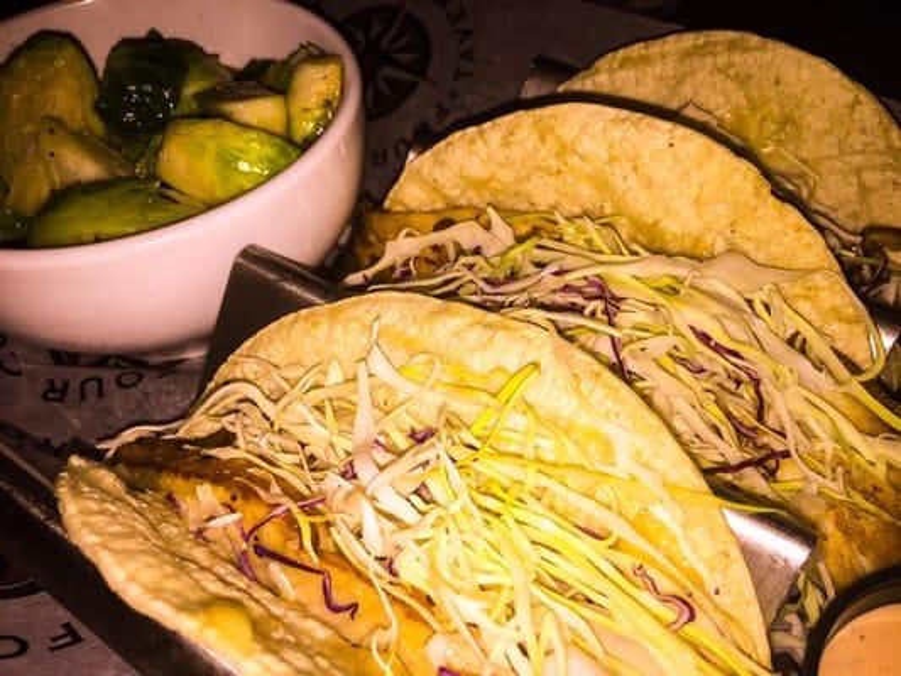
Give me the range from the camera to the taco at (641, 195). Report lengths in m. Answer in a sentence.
The taco at (641, 195) is at a depth of 0.311 metres.
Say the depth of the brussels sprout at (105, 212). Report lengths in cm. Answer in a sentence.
The brussels sprout at (105, 212) appears at a camera distance of 30.9 centimetres.
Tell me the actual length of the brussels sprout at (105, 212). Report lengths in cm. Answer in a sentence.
The actual length of the brussels sprout at (105, 212) is close to 4.1 centimetres.
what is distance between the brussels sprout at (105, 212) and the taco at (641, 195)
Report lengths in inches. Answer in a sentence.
The estimated distance from the taco at (641, 195) to the brussels sprout at (105, 212) is 5.2 inches.
